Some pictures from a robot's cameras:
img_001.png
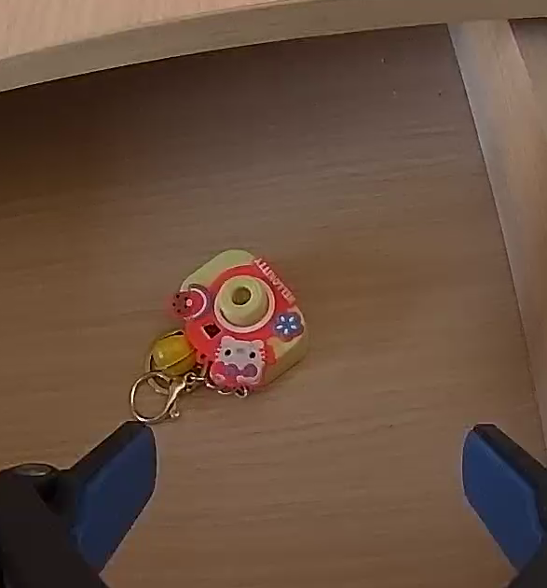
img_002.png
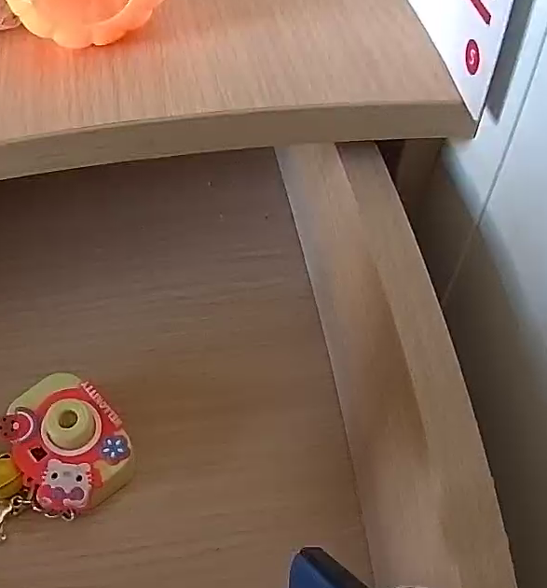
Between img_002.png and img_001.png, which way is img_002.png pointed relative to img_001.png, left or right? right
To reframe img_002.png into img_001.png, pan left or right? left
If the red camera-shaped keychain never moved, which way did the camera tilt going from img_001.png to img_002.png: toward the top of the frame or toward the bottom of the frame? toward the top of the frame
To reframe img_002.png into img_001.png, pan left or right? left
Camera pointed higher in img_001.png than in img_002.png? no
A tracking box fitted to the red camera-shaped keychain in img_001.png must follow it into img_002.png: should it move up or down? down
